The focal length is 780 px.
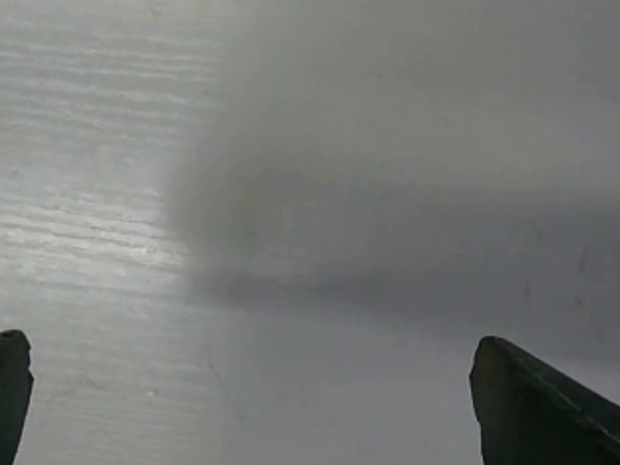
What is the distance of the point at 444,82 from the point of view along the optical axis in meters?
0.170

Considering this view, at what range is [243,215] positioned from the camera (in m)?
0.184

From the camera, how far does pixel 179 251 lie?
0.189 meters

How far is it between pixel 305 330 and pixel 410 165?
0.048 m

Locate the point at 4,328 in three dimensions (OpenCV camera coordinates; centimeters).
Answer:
(-8.0, 2.5, 20.2)

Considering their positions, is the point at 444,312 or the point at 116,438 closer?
the point at 444,312

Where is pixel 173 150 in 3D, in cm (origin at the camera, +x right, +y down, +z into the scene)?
(-3.2, -1.9, 18.2)

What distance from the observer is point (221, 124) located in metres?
0.179

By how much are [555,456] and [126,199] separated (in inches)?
4.66

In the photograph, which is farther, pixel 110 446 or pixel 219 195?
pixel 110 446

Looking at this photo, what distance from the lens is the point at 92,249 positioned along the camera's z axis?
0.192m

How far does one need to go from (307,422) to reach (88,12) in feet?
0.366

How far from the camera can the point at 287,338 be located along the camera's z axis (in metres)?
0.192

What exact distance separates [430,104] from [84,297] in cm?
9.7

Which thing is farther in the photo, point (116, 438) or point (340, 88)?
point (116, 438)

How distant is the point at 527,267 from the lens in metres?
0.179

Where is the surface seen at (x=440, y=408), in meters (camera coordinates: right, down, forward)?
(0.032, 0.043, 0.192)

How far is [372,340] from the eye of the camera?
0.620ft

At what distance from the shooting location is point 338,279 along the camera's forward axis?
0.609 ft

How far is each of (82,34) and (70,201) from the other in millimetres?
40

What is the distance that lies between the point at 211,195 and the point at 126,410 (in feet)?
0.212
